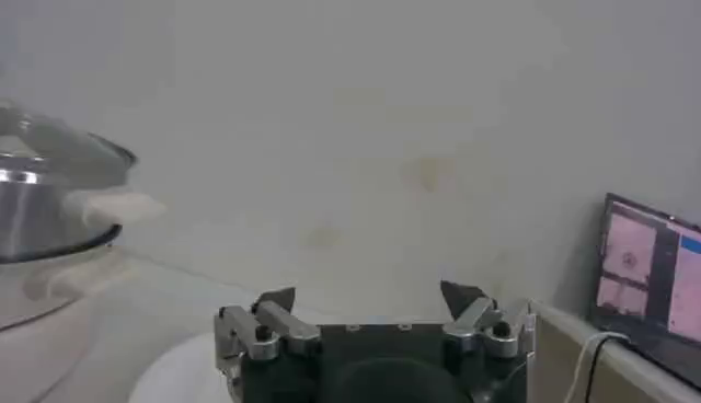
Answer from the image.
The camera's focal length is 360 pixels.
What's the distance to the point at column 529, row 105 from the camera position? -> Maybe 68.4 centimeters.
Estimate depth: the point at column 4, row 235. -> Somewhere near 23.2 centimeters.
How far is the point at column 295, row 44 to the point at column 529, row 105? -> approx 44.9 centimeters
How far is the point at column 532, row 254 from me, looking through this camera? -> It's roughly 72.8 centimeters from the lens.
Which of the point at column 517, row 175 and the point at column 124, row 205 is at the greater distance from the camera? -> That's the point at column 517, row 175.
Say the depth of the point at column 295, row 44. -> I'd estimate 63.2 centimeters.
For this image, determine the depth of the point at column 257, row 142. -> About 64.7 centimeters.
